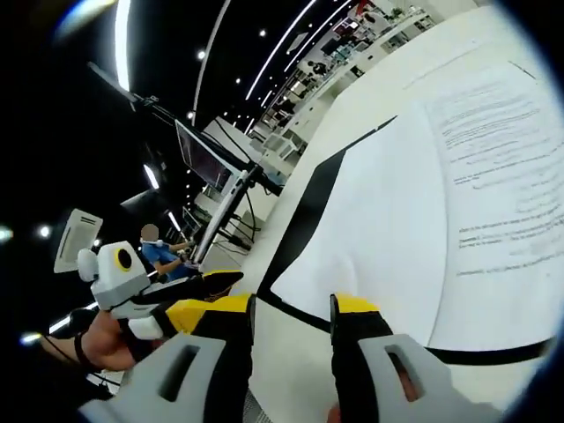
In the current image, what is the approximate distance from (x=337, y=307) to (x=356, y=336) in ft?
0.086

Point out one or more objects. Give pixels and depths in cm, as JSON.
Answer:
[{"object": "blank page", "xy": [379, 229], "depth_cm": 15.8}]

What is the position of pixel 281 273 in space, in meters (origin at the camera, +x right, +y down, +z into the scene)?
(-0.012, 0.090, 0.280)

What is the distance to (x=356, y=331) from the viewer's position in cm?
6.6

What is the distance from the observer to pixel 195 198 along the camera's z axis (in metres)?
5.397

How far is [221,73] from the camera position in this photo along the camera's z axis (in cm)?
309.0

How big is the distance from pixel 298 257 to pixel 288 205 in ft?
0.670

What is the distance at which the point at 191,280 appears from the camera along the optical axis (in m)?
0.197

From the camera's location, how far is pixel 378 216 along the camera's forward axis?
169 millimetres

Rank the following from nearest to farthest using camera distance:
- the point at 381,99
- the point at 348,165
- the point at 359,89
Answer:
the point at 348,165, the point at 381,99, the point at 359,89

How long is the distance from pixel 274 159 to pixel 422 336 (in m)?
3.585

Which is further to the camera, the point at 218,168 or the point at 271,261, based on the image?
the point at 218,168

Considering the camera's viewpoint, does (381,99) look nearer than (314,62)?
Yes

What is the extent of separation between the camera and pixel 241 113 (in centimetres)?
487.7

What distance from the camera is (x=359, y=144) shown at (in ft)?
0.996

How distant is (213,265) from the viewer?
1537 mm

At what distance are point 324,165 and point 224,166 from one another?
10.03 inches

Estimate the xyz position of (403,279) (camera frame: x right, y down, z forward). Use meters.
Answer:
(0.080, 0.045, 0.107)
